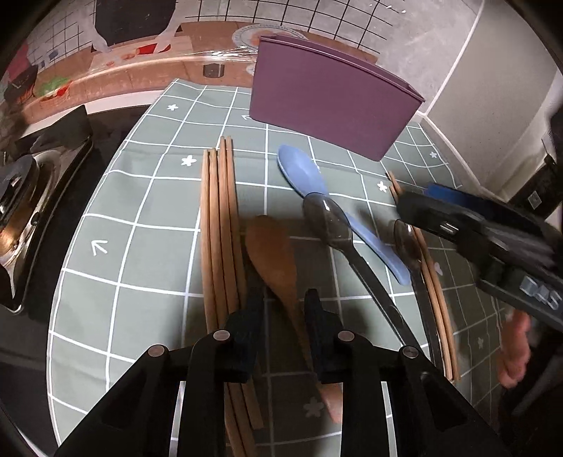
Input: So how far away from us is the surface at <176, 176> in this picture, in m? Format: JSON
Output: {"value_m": 0.16}
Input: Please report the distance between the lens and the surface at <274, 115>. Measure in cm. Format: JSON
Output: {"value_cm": 22}
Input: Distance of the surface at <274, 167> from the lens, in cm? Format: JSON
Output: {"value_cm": 19}
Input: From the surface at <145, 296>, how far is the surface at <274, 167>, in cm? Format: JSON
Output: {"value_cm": 15}
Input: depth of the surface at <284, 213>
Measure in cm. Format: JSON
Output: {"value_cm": 17}
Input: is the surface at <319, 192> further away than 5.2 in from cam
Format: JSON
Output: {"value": true}
